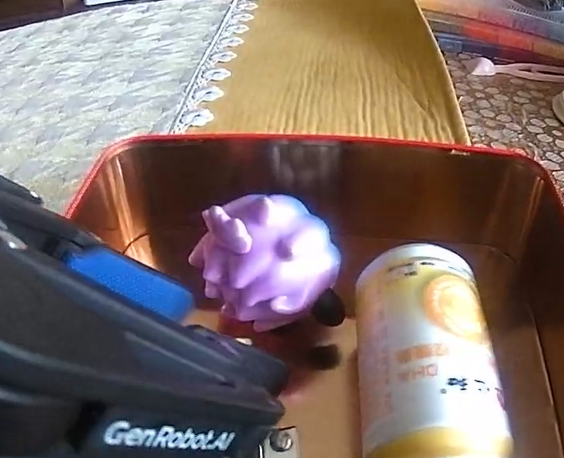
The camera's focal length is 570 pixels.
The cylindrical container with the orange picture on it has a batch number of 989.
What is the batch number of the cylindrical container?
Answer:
989
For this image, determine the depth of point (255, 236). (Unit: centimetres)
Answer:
~19.1 cm
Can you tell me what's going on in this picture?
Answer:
A black gripper reaches into a red-rimmed metal tin holding a purple spiky toy and a white and yellow cylindrical container.
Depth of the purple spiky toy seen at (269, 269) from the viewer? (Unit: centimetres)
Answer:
~18.9 cm
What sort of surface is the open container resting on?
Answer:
A surface covered with patterned cloths
